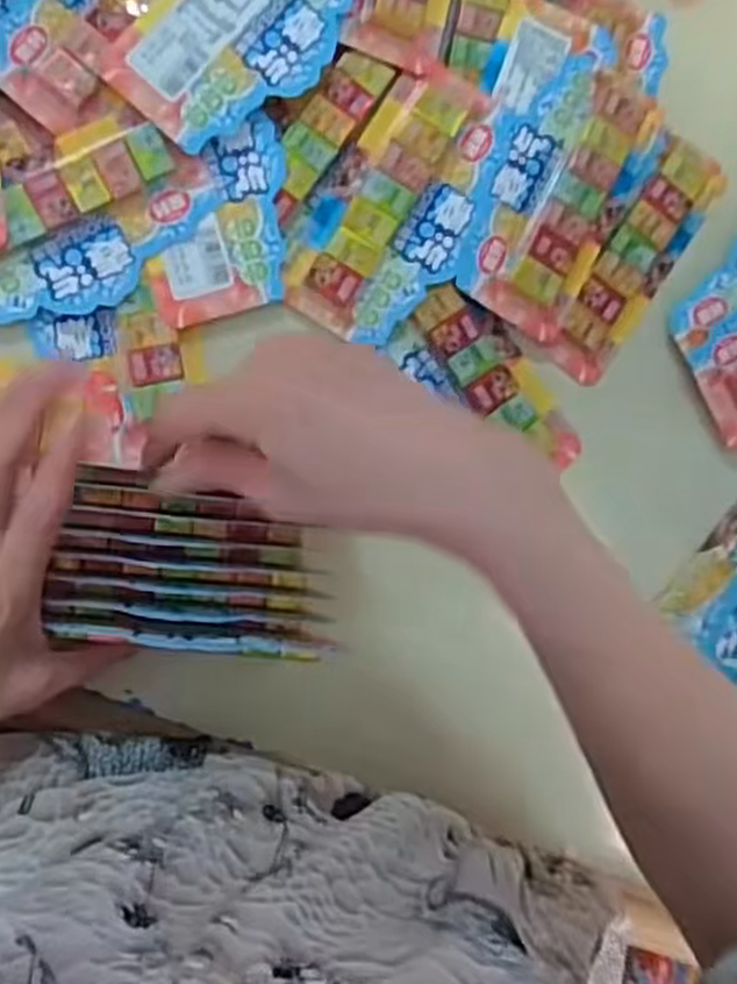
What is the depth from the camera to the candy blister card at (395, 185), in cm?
46.3
